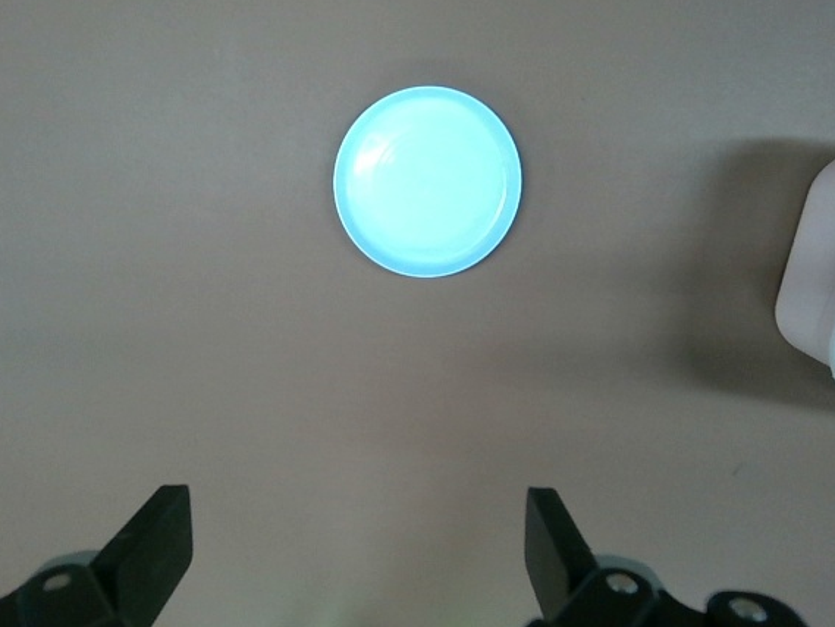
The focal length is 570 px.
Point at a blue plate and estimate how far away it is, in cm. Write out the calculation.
Location: (429, 182)
Edges: (427, 87), (427, 278)
Apparent size = 278 - 87 = 191 px
True size ≈ 18.7 cm
Distance from the camera = focal length * true size / apparent size = 570 * 18.7 / 191 = 55.8 cm
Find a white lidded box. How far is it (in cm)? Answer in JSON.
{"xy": [818, 291], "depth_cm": 48.1}
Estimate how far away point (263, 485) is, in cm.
66.3
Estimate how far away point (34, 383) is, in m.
0.666
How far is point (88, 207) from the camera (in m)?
0.619
